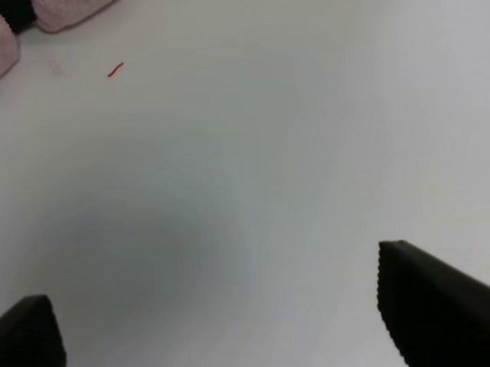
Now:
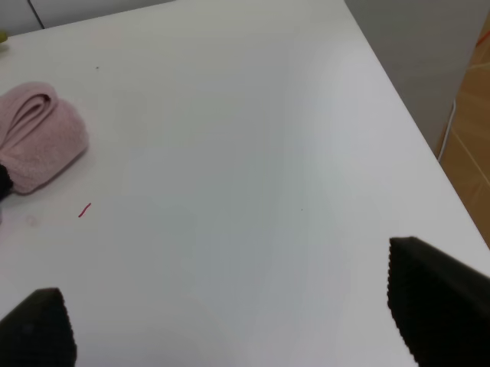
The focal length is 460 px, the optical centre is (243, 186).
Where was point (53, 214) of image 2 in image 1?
[80, 66]
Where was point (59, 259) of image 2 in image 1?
[81, 123]
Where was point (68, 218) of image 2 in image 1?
[96, 75]
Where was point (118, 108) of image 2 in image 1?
out of view
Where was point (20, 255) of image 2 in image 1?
[38, 107]
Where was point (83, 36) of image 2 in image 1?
out of view
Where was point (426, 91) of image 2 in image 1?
out of view
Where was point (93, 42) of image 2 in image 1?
out of view
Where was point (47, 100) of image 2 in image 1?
out of view
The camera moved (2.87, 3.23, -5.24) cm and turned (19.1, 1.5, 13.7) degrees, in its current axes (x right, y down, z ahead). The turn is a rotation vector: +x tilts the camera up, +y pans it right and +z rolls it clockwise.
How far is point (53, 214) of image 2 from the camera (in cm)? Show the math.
In image 1: (80, 66)
Lens distortion: small
Corrected for the turn = (80, 66) rotated by (-19.1, -1.5, -13.7) degrees = (64, 263)
Parallax in y = 263 - 214 = 49 px
Pixels from centre = 263 - 186 = 77 px
Depth = (focal length · move down - pixels from centre · move ahead) / parallax = (460 · 3.23 - 77 · (-5.24)) / 49 = (1485.8 - (-403.48)) / 49 = 1889.28 / 49 = 38.6 cm
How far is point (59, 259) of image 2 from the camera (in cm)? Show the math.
In image 1: (81, 123)
Lens distortion: small
Corrected for the turn = (81, 123) rotated by (-19.1, -1.5, -13.7) degrees = (71, 320)
Parallax in y = 320 - 259 = 61 px
Pixels from centre = 320 - 186 = 134 px
Depth = (focal length · move down - pixels from centre · move ahead) / parallax = (460 · 3.23 - 134 · (-5.24)) / 61 = (1485.8 - (-702.16)) / 61 = 2187.96 / 61 = 35.9 cm
